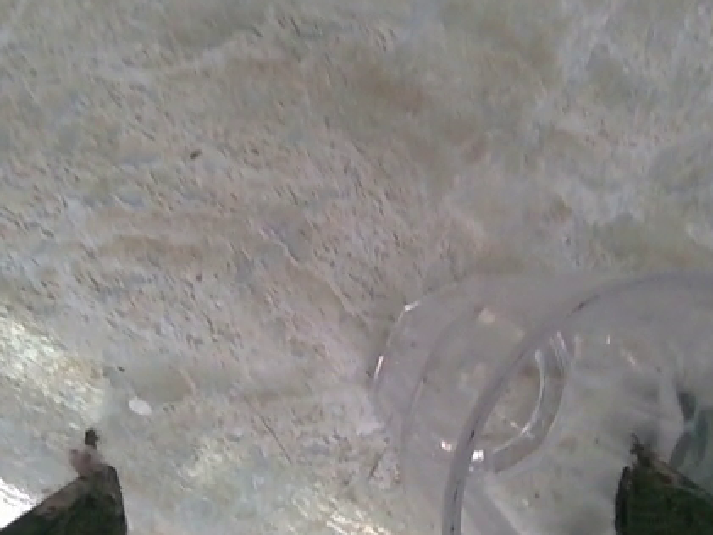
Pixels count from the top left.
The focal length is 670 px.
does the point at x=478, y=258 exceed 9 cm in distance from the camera yes
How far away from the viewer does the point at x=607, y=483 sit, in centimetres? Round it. 21 cm
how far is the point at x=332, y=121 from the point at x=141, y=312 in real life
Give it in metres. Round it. 0.08 m
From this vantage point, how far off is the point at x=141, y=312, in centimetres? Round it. 18 cm
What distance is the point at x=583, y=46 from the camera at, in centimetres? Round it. 20 cm
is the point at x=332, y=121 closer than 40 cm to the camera yes
